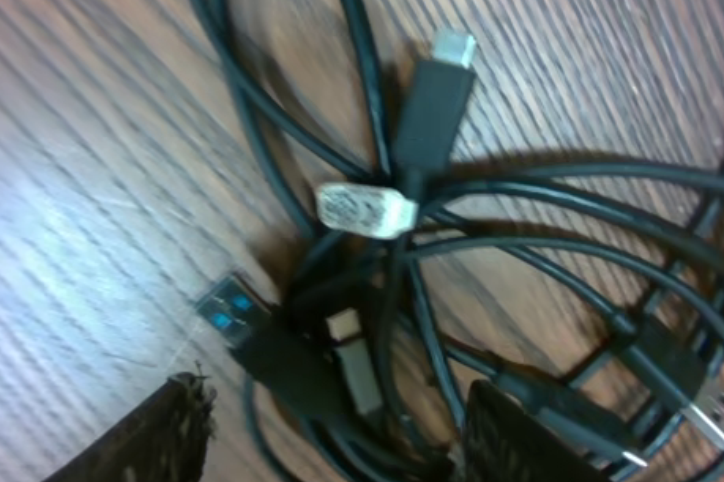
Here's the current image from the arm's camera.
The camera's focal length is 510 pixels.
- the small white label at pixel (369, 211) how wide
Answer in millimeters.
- The small white label at pixel (369, 211): about 11mm.
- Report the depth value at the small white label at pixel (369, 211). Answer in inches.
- Around 4.4in.
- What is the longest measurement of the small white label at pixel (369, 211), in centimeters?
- 2.3cm.
